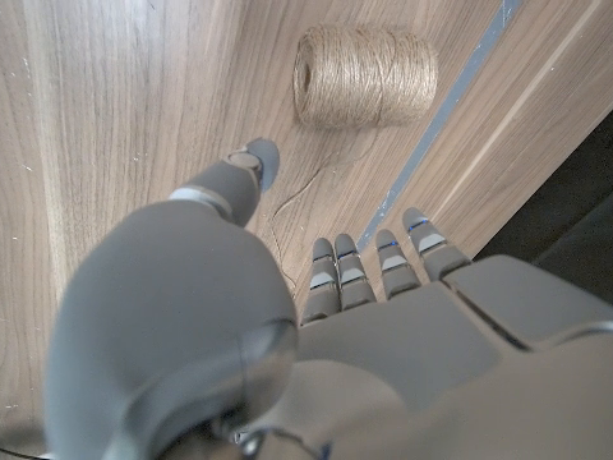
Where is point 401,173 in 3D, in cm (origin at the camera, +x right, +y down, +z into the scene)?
(12.2, -6.6, 35.9)

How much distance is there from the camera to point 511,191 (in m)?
0.437

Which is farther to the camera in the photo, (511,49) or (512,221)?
(512,221)

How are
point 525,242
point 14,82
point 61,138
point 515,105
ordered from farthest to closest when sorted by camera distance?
point 525,242 → point 515,105 → point 61,138 → point 14,82

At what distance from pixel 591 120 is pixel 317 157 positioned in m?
0.404

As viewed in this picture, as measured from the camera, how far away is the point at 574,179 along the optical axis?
16.52 inches

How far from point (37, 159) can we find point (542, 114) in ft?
1.804

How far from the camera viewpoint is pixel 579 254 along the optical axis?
38.9cm

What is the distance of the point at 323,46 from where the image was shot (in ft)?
0.681

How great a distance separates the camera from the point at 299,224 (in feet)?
1.209

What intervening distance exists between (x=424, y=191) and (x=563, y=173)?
0.249m

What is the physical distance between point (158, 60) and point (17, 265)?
0.251 meters

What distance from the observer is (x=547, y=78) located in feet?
1.078

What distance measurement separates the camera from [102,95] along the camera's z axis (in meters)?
0.237

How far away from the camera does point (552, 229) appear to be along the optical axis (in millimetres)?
429

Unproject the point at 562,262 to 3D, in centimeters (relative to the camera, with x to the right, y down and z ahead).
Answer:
(38.3, 4.5, 40.6)

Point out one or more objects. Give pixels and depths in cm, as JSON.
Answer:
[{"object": "tube", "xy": [363, 74], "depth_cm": 21.7}]

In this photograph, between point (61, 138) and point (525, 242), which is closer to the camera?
point (61, 138)
